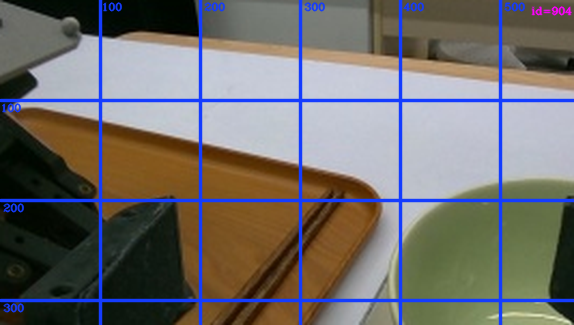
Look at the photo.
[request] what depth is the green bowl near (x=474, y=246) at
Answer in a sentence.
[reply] The distance from the camera to the green bowl near (x=474, y=246) is 180 mm.
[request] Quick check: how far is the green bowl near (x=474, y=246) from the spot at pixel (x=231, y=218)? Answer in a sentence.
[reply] As the crow flies, the green bowl near (x=474, y=246) to the spot at pixel (x=231, y=218) is 153 mm.
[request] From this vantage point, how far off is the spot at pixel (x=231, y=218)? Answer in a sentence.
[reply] In camera coordinates, the spot at pixel (x=231, y=218) has a depth of 288 mm.
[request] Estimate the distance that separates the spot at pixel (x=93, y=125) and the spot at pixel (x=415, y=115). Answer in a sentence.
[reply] The estimated distance from the spot at pixel (x=415, y=115) to the spot at pixel (x=93, y=125) is 272 mm.
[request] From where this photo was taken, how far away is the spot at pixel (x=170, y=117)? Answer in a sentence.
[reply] The distance between the camera and the spot at pixel (x=170, y=117) comes out to 436 mm.
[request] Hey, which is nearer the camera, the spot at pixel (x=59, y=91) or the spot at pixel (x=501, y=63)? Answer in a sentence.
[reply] Depth-wise, of the spot at pixel (x=59, y=91) and the spot at pixel (x=501, y=63), the nearer is the spot at pixel (x=59, y=91).
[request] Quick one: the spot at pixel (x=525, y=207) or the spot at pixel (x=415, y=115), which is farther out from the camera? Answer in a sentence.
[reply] Between the spot at pixel (x=415, y=115) and the spot at pixel (x=525, y=207), the more distant from the lens is the spot at pixel (x=415, y=115).
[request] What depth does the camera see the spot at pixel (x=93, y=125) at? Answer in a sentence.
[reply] The spot at pixel (x=93, y=125) has a depth from the camera of 412 mm.
